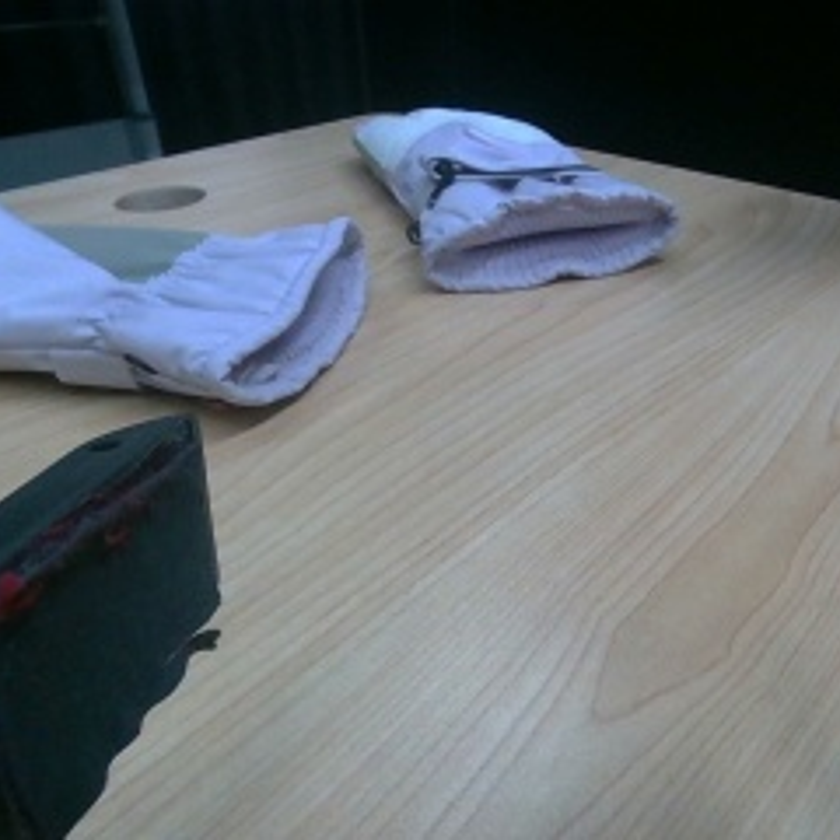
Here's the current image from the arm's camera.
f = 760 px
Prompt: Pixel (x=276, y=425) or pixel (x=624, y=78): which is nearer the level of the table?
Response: It's pixel (x=276, y=425).

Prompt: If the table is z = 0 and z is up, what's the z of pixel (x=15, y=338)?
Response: Its height is 0.02 meters.

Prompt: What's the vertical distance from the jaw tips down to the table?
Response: The drop is 0.06 meters.

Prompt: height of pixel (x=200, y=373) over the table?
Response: Its height is 0.02 meters.

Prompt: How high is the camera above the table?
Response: The camera is at 0.13 meters.

